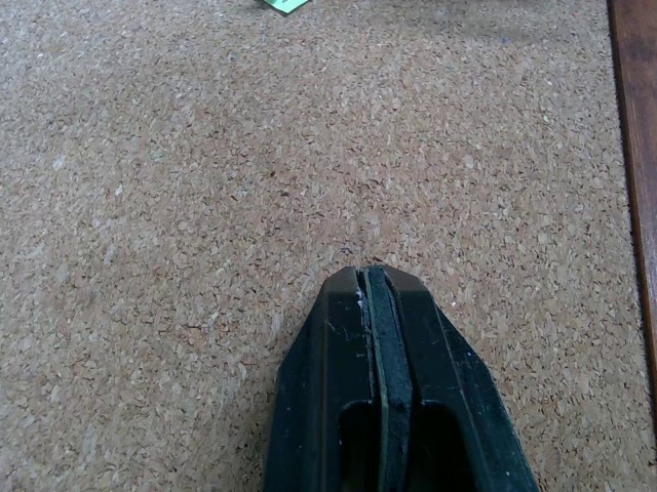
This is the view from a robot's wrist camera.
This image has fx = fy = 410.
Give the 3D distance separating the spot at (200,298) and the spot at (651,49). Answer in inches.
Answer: 6.4
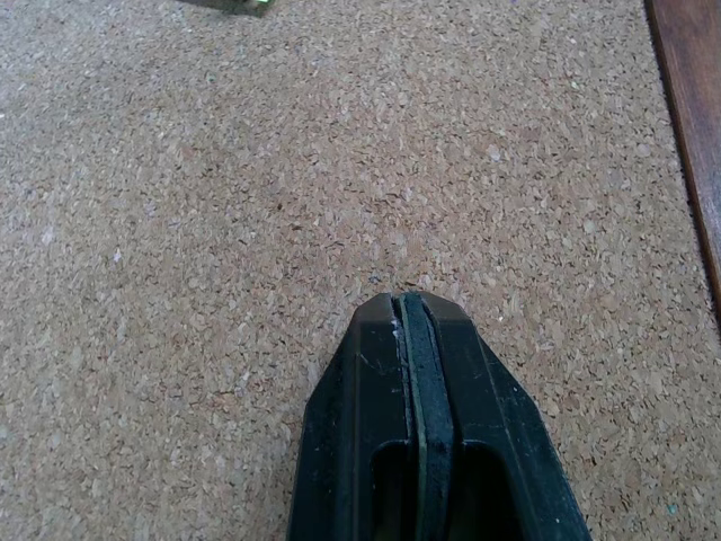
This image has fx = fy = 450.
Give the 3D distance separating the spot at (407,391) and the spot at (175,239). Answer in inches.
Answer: 3.3
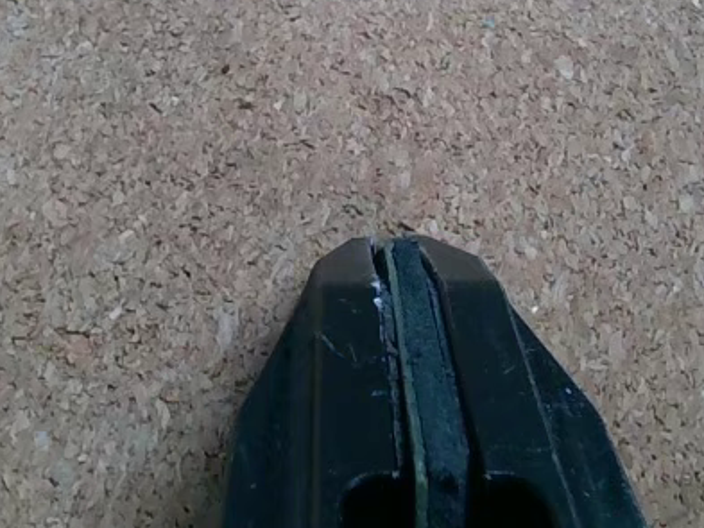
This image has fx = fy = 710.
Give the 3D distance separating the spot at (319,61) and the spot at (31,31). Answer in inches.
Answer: 2.0
